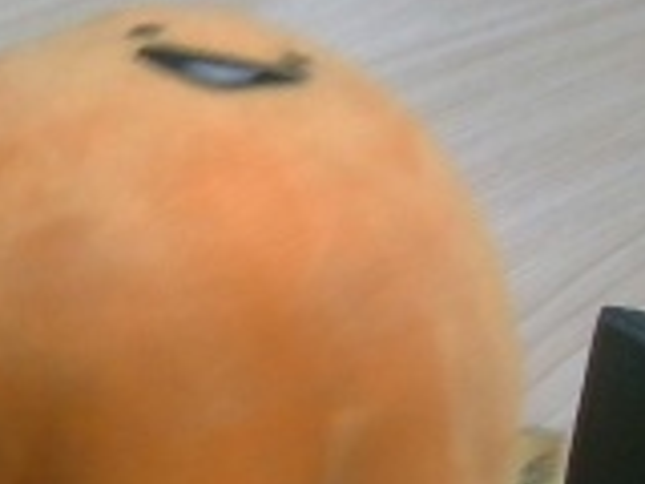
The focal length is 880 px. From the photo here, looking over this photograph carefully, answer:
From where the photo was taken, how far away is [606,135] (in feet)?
0.94

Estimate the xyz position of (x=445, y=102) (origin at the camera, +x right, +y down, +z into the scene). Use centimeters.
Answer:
(3.6, -4.2, 28.7)

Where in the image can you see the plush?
[199,344]

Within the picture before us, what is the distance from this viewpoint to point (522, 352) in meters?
0.23

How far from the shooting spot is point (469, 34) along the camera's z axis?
308mm

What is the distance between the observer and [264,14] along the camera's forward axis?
0.991ft

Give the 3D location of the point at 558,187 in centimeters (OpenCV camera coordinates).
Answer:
(6.6, -1.5, 27.1)

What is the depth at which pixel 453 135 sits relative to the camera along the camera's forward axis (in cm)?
27.8

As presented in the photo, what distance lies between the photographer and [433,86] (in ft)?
0.95

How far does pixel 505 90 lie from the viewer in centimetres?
29.4

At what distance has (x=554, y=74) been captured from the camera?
0.988ft
